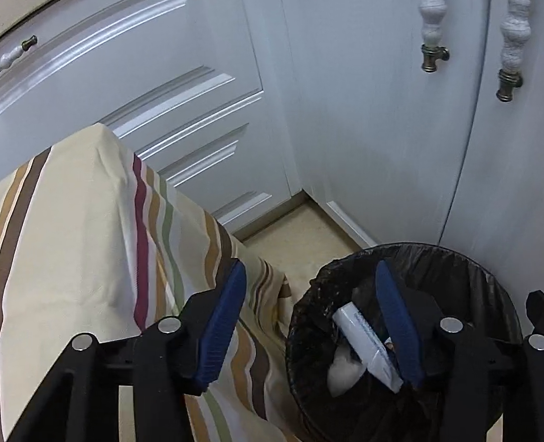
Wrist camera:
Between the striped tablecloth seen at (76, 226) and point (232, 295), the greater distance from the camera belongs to the striped tablecloth seen at (76, 226).
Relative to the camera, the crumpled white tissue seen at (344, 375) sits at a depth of 34.5 cm.
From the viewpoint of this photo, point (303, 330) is 34.7 cm away.
